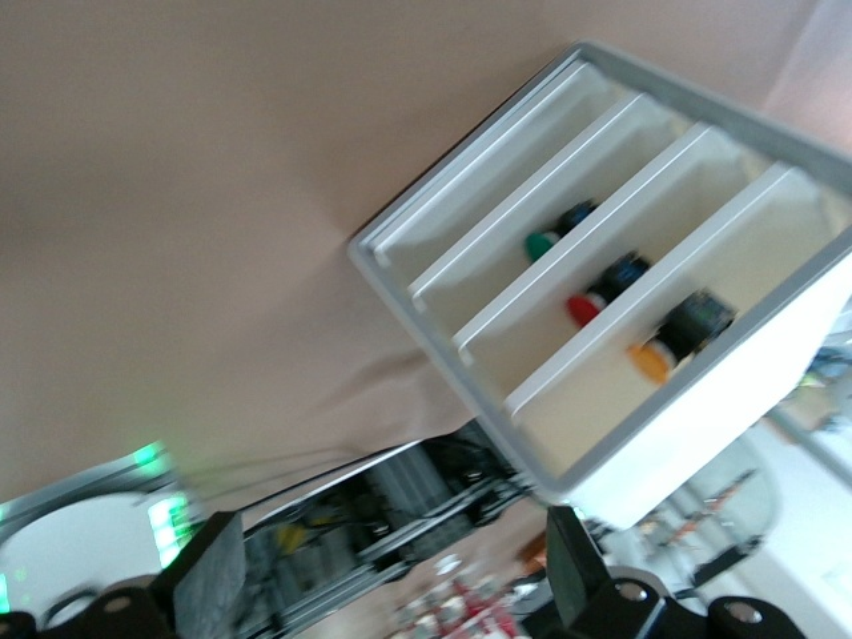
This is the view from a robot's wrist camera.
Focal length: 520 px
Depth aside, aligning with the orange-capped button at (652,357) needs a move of 18.3 centimetres right and 1.7 centimetres up.
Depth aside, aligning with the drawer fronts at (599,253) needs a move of 14.6 centimetres right and 9.7 centimetres up.
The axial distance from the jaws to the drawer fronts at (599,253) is 25.8 centimetres.
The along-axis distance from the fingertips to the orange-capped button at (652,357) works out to 23.8 centimetres.
